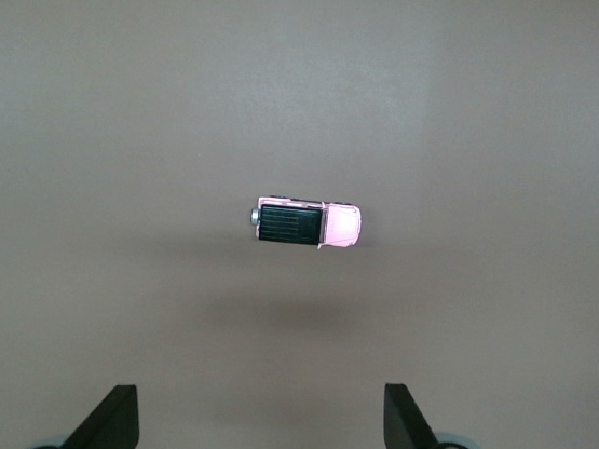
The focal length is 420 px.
### Which is farther out, point <247, 364> or the pink jeep toy at <307, 225>?
Point <247, 364> is further.

### Looking at this photo, what's the depth of point <344, 13> (millimetres)? Roughly is fine.
It's about 494 millimetres away.

### Give an estimate of the distance between point <66, 320> and the pink jeep toy at <307, 225>. [millimetres] Roughly is fine.
That's roughly 352 millimetres.

### How far back from the lens is point <66, 320> (millimetres)? Roughly is fine.
Around 547 millimetres.

